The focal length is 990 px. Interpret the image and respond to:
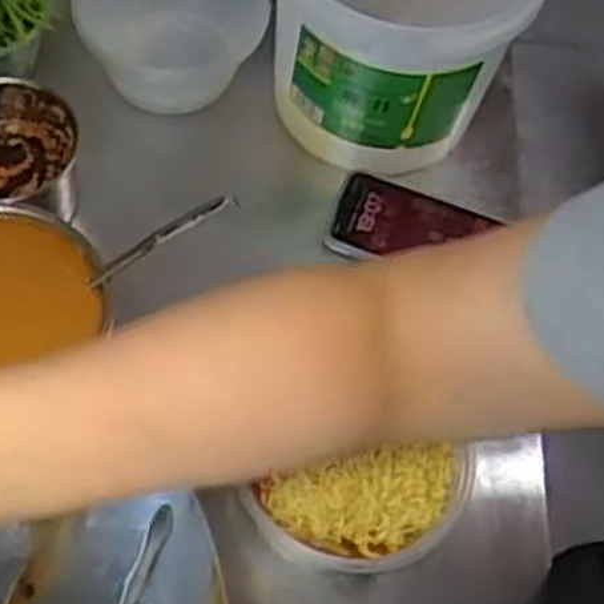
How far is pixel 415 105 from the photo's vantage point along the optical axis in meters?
0.791

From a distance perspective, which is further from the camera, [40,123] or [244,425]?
[40,123]

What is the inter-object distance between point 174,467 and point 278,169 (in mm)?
573

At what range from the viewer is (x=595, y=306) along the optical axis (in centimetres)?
33.1

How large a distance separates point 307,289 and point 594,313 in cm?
12.9

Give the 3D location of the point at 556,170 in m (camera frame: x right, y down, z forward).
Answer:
(0.497, -0.257, 1.974)

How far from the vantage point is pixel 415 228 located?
0.843 meters

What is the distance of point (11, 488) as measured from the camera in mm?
370

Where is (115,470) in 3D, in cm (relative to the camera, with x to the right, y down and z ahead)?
(-7.4, 6.7, 39.0)

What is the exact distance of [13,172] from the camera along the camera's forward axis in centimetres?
80.5

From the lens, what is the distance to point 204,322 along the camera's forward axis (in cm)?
40.1

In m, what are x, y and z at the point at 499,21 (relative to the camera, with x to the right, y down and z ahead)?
(0.143, -0.203, 0.725)

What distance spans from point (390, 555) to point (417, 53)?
1.173 feet

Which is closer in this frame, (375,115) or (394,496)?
(394,496)

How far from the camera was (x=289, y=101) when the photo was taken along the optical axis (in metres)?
0.855

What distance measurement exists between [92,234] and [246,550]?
12.35 inches

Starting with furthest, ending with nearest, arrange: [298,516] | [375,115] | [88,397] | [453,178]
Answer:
1. [453,178]
2. [375,115]
3. [298,516]
4. [88,397]

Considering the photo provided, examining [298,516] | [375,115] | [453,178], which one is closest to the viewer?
[298,516]

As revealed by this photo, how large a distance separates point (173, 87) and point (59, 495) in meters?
0.548

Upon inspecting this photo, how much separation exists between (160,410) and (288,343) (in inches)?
2.31

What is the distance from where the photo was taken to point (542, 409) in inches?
15.72

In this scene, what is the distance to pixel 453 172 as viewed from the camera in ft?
2.923

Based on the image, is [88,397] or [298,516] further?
[298,516]
